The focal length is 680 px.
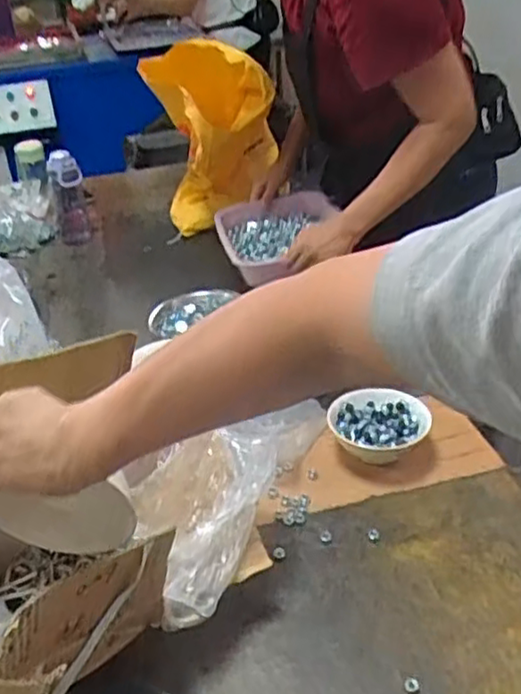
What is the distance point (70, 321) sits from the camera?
1204mm

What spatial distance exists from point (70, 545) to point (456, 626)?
39.5cm

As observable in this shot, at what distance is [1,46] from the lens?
1.92 meters

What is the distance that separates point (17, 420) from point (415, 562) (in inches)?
19.33

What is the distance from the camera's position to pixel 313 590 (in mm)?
736

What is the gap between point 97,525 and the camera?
59.9 cm

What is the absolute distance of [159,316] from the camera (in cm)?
111.7

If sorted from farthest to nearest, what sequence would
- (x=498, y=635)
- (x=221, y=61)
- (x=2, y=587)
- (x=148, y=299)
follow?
1. (x=148, y=299)
2. (x=221, y=61)
3. (x=498, y=635)
4. (x=2, y=587)

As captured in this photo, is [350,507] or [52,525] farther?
[350,507]

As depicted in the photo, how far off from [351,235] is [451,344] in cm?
75.7

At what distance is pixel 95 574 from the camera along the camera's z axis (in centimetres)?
52.0

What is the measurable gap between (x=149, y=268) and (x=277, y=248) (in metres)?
0.35

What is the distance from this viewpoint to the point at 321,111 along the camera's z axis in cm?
103.7

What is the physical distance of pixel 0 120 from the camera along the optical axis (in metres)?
1.85

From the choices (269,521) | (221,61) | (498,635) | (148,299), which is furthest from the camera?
(148,299)

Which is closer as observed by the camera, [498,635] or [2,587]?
[2,587]

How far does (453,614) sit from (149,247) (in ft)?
3.16

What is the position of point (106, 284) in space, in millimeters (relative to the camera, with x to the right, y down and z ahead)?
(-300, -122, 1330)

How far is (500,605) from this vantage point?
70.7 centimetres

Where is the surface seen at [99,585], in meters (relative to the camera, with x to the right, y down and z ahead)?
(-0.127, 0.189, 0.531)

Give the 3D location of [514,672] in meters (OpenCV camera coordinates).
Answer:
(0.240, 0.307, 0.644)

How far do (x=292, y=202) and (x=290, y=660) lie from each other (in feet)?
2.69

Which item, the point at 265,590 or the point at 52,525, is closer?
the point at 52,525
